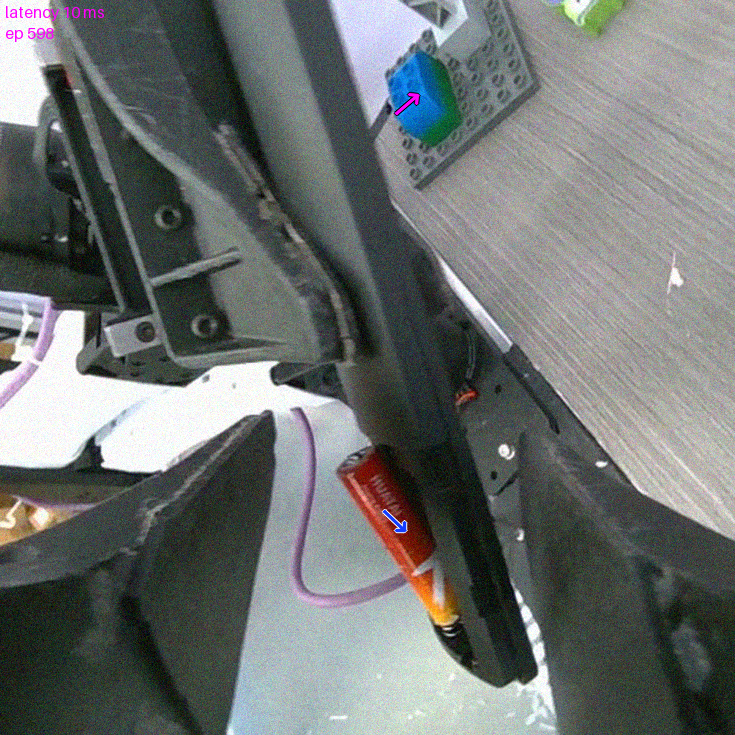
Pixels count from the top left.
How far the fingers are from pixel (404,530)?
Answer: 2.0cm.
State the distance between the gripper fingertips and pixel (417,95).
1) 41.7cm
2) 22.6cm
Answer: 1)
